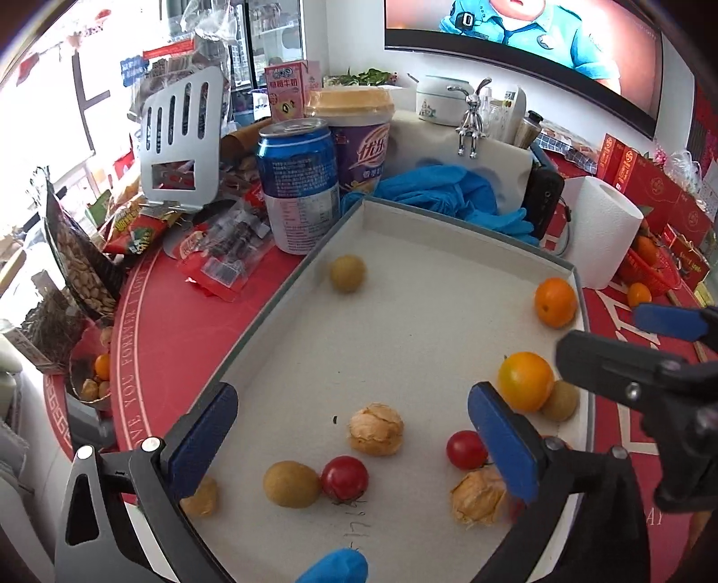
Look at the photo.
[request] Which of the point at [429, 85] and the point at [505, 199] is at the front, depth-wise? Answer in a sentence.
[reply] Of the point at [505, 199] and the point at [429, 85], the one nearer the lens is the point at [429, 85].
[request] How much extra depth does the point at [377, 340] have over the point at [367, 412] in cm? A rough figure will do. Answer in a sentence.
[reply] The front-to-back separation from the point at [367, 412] back to the point at [377, 340] is 5cm.
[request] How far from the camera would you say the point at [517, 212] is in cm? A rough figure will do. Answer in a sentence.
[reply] Relative to the camera, the point at [517, 212] sits at a depth of 22cm.
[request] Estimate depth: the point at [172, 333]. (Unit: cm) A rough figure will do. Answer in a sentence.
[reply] Judging by eye, the point at [172, 333] is 19cm from the camera.
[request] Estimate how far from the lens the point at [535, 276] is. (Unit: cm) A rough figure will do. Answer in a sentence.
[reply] The distance from the camera to the point at [535, 276] comes out to 21cm.
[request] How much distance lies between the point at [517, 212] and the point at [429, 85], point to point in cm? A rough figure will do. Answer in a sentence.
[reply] As the crow flies, the point at [517, 212] to the point at [429, 85] is 15cm.
